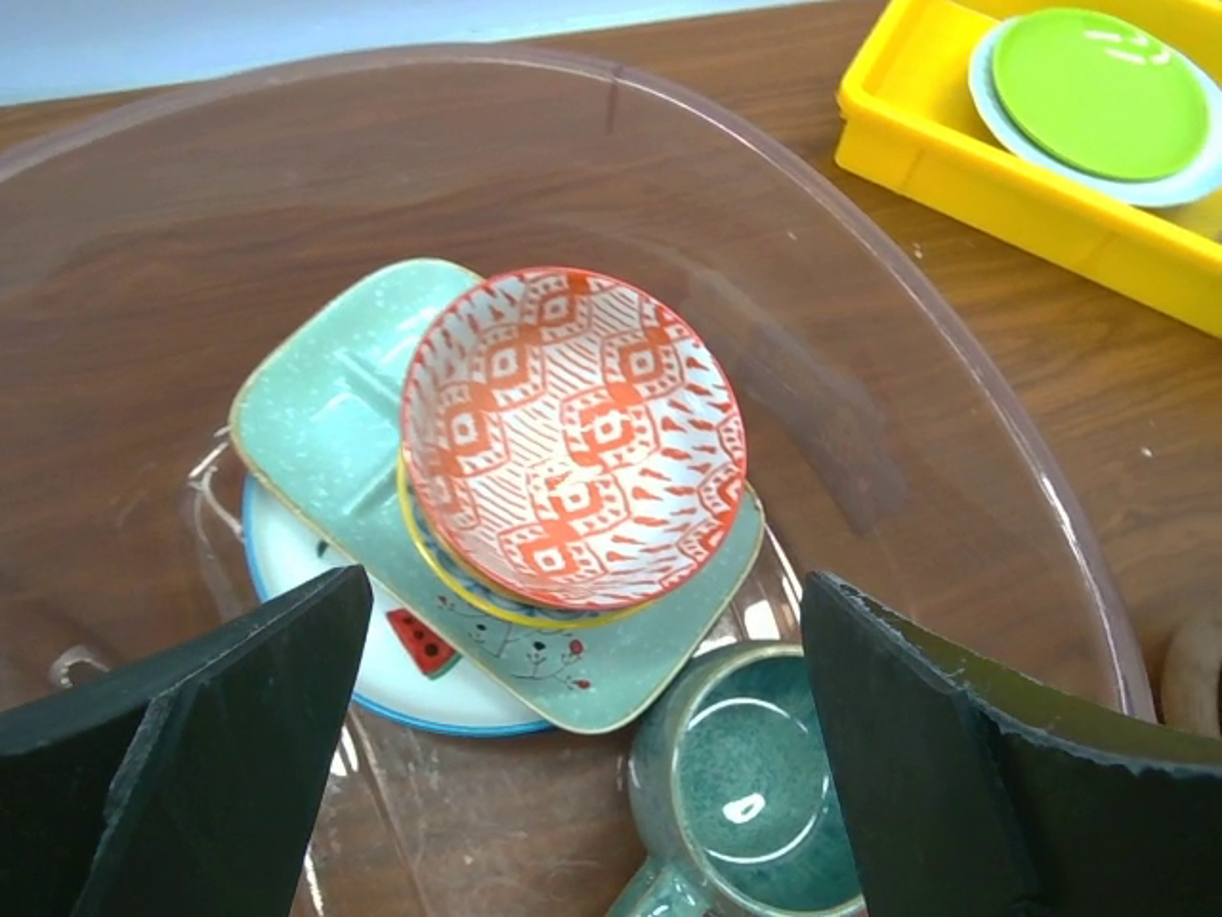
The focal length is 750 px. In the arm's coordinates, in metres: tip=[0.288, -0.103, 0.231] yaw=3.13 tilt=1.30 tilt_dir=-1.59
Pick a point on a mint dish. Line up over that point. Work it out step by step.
Mint dish: at (337, 392)
Where the gripper would land: (576, 705)
Offset right in the image ≈ -0.110 m
Offset up in the image ≈ 0.131 m
Image right, in the arm's axes = (cos(yaw), sin(yaw)) = (cos(3.13), sin(3.13)) = (-1.000, 0.012)
Image up, in the arm's axes = (-sin(yaw), cos(yaw)) = (-0.012, -1.000)
Move = offset right × image right + offset up × image up = -0.110 × (-1.000, 0.012) + 0.131 × (-0.012, -1.000) = (0.108, -0.132) m
Target = tip + move = (0.288, -0.103) + (0.108, -0.132) = (0.396, -0.235) m
Distance to move = √(0.108² + (-0.132)²) = 0.171 m
Lined up already (within 0.02 m)? 0.171 ≥ 0.02, so no
